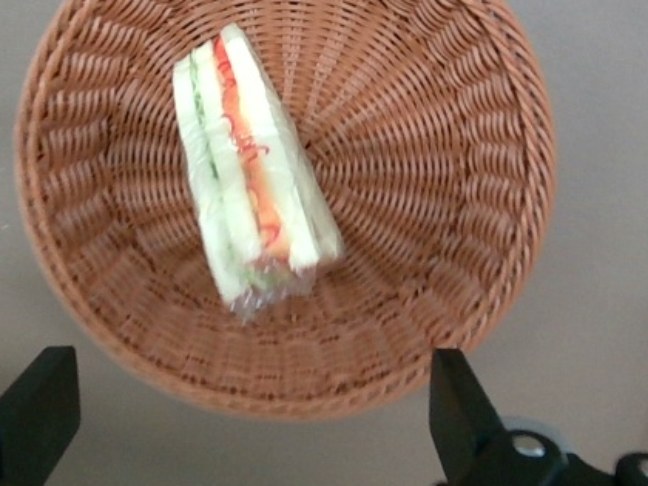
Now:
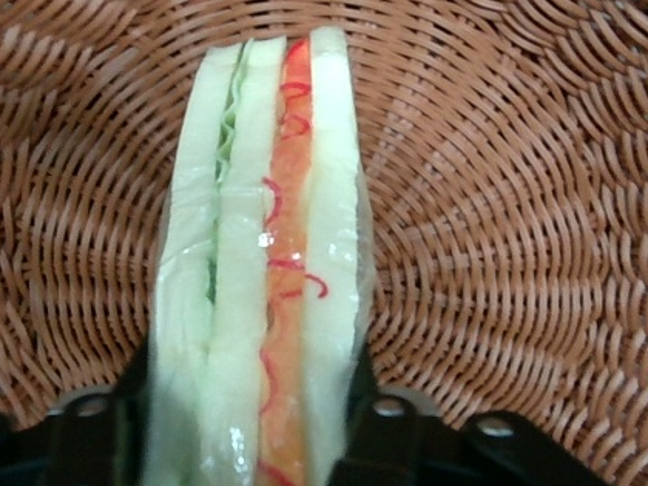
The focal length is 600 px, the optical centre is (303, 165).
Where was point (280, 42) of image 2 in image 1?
[208, 43]
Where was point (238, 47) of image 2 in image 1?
[188, 56]
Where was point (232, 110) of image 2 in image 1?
[196, 90]
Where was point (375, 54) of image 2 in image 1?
[264, 25]
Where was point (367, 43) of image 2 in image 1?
[257, 21]
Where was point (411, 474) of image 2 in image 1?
on the gripper
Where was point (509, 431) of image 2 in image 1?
on the gripper
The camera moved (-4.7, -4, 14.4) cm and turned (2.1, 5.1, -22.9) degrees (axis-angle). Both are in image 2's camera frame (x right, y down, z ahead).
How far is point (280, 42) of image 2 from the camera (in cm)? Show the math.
Same point in image 1: (208, 43)
Lens distortion: small
Corrected for the turn = (208, 43) rotated by (-2.1, -5.1, 22.9) degrees = (206, 26)
Disparity in x = 206 - 280 = -74 px
Pixels from centre = 206 - 303 = -97 px
Depth = (focal length * move right - pixels from centre * move ahead) / disparity = (600 * (-4.7) - (-97) * 14.4) / (-74) = (-2820 - (-1396.8)) / (-74) = -1423.2 / (-74) = 19.2 cm
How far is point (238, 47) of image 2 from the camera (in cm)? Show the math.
Same point in image 1: (188, 56)
Lens distortion: small
Corrected for the turn = (188, 56) rotated by (-2.1, -5.1, 22.9) degrees = (182, 29)
Disparity in x = 182 - 238 = -56 px
Pixels from centre = 182 - 303 = -121 px
Depth = (focal length * move right - pixels from centre * move ahead) / disparity = (600 * (-4.7) - (-121) * 14.4) / (-56) = (-2820 - (-1742.4)) / (-56) = -1077.6 / (-56) = 19.2 cm
